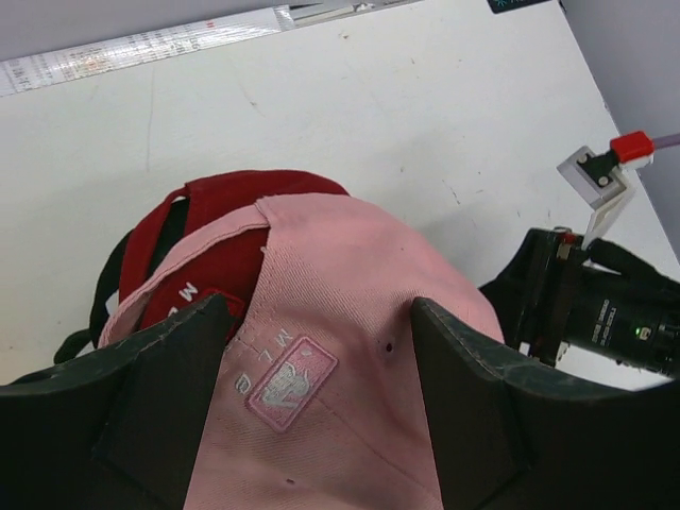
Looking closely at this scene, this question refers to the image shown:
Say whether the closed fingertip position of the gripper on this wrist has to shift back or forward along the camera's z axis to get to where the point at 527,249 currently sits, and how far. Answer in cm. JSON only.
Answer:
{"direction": "forward", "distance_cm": 11.9}

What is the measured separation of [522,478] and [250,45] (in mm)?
448

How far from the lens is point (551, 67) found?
0.535 m

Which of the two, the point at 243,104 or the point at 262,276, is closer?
the point at 262,276

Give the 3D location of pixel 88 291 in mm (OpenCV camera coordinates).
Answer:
(-204, 27, 346)

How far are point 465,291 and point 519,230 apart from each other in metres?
0.364

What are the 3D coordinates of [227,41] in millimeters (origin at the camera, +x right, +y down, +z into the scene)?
(-106, -221, 421)

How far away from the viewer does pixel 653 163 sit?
0.568m

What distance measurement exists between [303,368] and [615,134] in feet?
1.969

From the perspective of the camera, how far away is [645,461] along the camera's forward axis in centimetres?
4.3

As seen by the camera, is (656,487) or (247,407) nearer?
(656,487)

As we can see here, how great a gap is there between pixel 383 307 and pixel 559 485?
86mm

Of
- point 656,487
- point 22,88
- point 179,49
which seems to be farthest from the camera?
point 179,49

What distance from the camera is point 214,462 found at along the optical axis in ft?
0.473

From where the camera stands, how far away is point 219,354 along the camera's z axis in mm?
145

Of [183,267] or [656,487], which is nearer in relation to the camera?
[656,487]

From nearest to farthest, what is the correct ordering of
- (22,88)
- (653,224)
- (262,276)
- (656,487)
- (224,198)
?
1. (656,487)
2. (262,276)
3. (224,198)
4. (22,88)
5. (653,224)

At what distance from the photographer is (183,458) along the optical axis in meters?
0.110

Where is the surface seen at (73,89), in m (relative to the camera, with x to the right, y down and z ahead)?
(-0.228, -0.150, 0.365)

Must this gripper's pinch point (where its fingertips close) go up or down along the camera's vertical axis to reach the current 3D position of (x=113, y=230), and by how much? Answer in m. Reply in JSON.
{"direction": "up", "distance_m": 0.042}

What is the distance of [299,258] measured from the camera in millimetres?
139

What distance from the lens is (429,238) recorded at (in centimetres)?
44.8

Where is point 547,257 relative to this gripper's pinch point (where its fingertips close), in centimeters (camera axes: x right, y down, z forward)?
(14.0, -1.8, 10.9)

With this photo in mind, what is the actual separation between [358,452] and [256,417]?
38mm

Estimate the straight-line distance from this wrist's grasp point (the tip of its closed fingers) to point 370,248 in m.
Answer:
0.028

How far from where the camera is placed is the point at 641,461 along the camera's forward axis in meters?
0.043

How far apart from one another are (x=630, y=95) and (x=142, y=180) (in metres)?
0.630
